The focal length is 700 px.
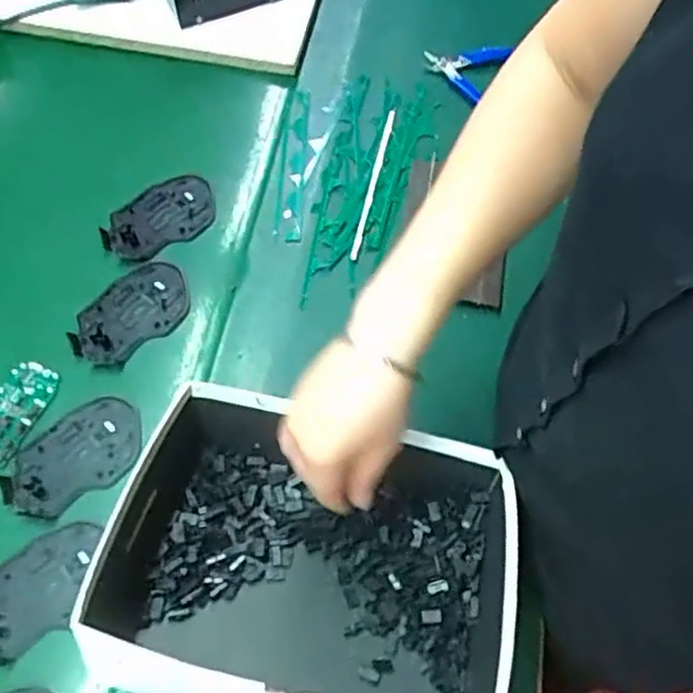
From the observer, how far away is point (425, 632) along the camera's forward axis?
475 millimetres

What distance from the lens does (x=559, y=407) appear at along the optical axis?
343 mm

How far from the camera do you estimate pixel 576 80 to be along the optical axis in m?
0.40

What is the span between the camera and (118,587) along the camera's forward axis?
1.498 feet

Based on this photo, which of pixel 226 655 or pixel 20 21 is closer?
pixel 226 655

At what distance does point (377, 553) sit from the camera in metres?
0.52

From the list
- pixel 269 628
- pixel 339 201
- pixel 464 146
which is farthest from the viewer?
pixel 339 201

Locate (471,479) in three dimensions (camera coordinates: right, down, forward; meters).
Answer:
(0.093, 0.099, 0.518)

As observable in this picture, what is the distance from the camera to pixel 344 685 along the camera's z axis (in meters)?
0.46

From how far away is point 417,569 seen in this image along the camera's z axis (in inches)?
19.78

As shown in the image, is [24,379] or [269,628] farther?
[24,379]

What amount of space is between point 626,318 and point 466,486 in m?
0.29

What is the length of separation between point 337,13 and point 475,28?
15.08 inches

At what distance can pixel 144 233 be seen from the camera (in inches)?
25.72

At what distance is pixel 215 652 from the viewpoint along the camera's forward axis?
462 millimetres

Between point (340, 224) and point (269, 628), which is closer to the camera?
point (269, 628)

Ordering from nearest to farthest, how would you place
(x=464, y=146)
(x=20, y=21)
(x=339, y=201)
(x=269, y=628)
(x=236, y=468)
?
(x=464, y=146) → (x=269, y=628) → (x=236, y=468) → (x=339, y=201) → (x=20, y=21)

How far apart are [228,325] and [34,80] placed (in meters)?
0.47

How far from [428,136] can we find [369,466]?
1.373 ft

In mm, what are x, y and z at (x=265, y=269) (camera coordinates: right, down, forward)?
(-75, -70, 640)

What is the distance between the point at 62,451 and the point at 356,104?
464mm

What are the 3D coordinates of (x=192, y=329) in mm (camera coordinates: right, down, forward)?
(-136, -16, 617)

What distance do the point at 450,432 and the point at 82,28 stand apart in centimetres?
61.3
